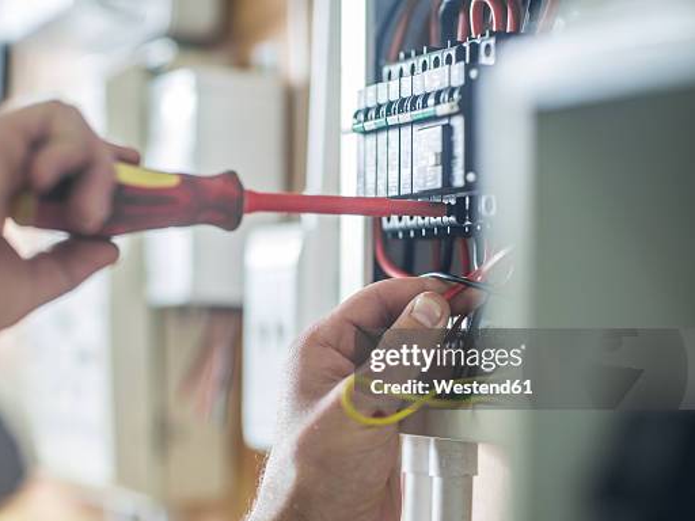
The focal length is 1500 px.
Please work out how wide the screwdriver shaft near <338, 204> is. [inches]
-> 0.3 in
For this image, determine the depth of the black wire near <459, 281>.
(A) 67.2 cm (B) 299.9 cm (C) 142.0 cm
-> A
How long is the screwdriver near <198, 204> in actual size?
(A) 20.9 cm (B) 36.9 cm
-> A
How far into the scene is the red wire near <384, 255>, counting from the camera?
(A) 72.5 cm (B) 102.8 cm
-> A
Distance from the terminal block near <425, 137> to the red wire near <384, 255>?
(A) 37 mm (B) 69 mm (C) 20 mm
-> B
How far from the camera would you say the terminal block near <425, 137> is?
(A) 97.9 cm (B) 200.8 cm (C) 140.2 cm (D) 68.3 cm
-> D
